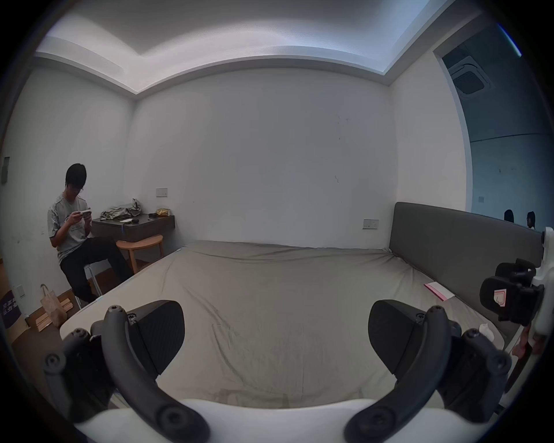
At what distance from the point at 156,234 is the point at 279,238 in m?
1.165

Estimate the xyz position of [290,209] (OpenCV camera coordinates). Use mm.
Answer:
(122, -116, 1458)

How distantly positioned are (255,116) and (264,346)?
1669mm

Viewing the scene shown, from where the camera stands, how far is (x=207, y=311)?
595 mm

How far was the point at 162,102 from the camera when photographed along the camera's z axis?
1316mm

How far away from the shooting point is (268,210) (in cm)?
147.0

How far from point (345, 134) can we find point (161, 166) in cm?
193.6

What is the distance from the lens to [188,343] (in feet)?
1.350

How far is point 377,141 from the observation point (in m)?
1.293

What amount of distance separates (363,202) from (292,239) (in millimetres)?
762

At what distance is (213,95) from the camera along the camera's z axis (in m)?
1.297

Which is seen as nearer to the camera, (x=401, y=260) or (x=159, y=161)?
(x=401, y=260)

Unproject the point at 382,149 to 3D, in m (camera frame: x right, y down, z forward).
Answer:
(1.037, -0.719, 1.303)

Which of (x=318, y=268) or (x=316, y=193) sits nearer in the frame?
(x=318, y=268)

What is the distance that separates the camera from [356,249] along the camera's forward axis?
1472 millimetres

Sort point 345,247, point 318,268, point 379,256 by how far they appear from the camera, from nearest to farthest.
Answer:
point 318,268, point 379,256, point 345,247

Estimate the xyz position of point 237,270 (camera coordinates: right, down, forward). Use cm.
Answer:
(-25.4, 30.8, 100.1)

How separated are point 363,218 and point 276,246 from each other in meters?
0.877

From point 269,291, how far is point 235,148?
124.5cm

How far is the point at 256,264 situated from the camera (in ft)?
3.616

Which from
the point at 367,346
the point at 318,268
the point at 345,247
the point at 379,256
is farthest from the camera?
the point at 345,247

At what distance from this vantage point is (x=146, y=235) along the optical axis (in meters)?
1.117
